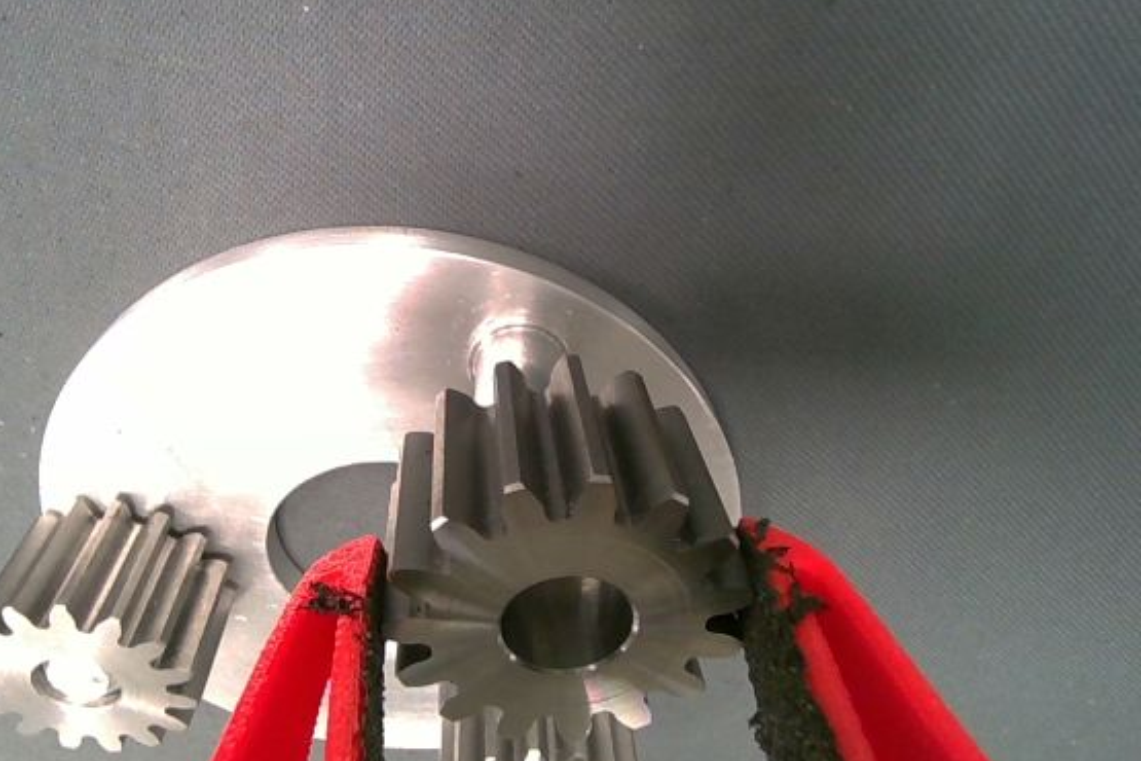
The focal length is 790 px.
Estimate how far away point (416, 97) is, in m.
0.12
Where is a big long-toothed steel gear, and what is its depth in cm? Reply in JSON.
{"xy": [562, 566], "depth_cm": 8.3}
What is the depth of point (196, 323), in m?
0.13
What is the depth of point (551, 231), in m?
0.13
